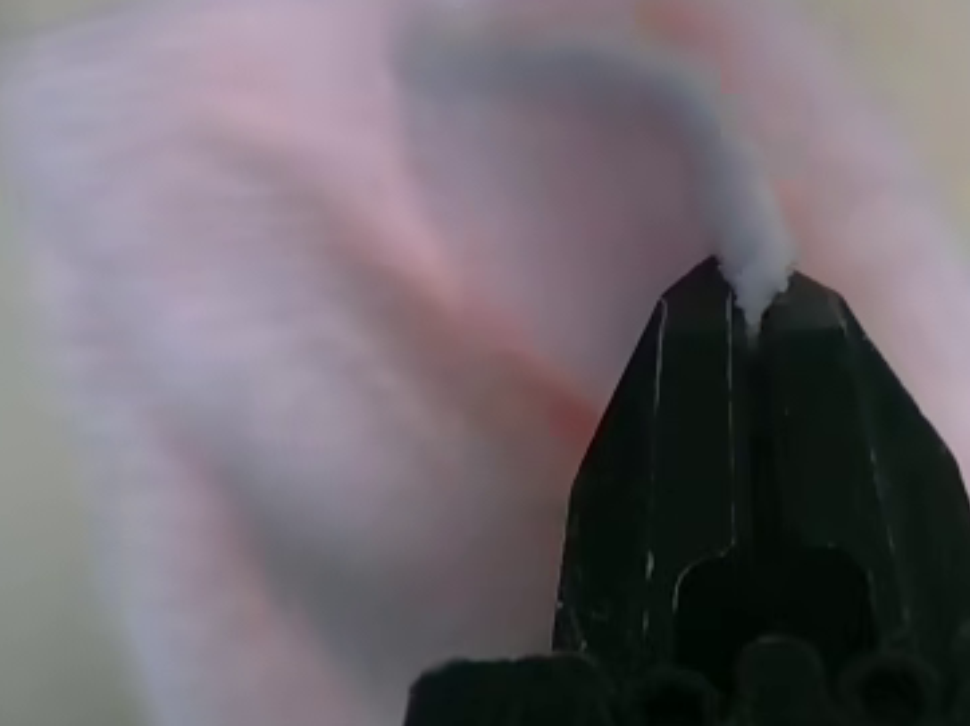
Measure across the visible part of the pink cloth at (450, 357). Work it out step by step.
True span: about 13.5 cm
Edge pixels: (93, 486), (922, 188)
Span in the image = sqrt((922 - 93)^2 + (486 - 188)^2) = 881 px
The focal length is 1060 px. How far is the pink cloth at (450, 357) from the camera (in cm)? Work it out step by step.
Depth = focal length * true span / span in the image = 1060 * 13.5 / 881 = 16.2 cm
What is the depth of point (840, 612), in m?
0.086
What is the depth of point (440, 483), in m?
0.144
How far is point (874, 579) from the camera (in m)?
0.080
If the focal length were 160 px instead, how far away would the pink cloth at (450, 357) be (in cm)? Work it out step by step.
Depth = focal length * true span / span in the image = 160 * 13.5 / 881 = 2.5 cm
